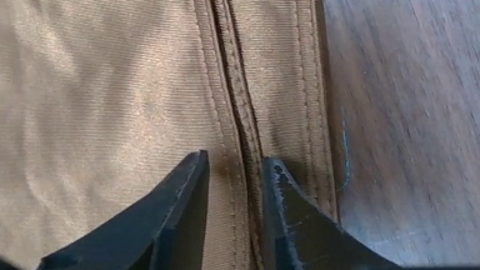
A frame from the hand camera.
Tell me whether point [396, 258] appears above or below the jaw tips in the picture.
below
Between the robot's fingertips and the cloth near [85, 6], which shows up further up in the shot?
the cloth near [85, 6]
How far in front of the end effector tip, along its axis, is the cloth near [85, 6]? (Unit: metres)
about 0.040 m
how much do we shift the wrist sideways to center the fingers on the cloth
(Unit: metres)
0.047 m left
